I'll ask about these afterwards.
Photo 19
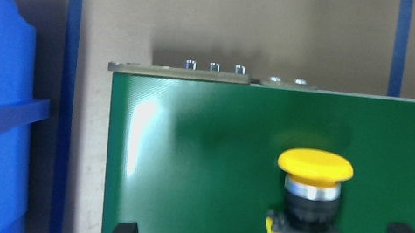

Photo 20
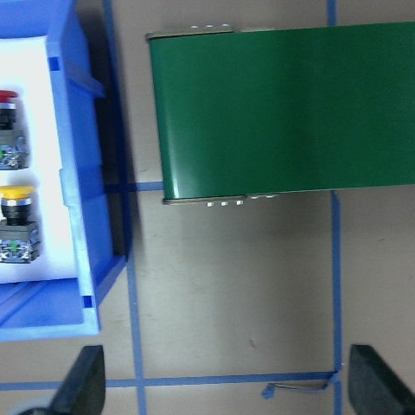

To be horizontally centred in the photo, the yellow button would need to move right.
